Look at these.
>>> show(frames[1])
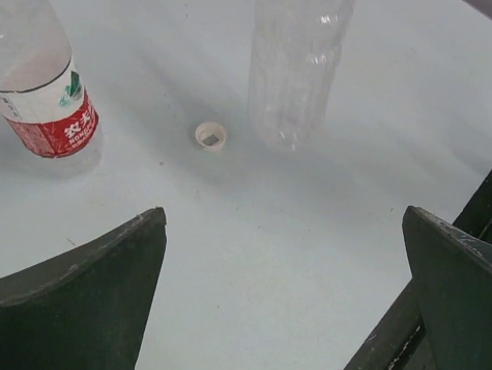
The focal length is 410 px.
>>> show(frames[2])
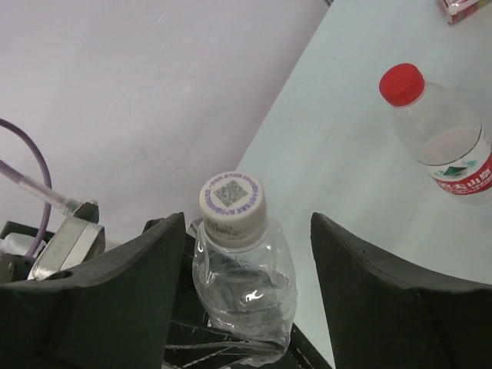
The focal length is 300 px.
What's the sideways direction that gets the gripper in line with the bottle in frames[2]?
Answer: right
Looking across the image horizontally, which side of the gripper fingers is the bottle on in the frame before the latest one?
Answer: left
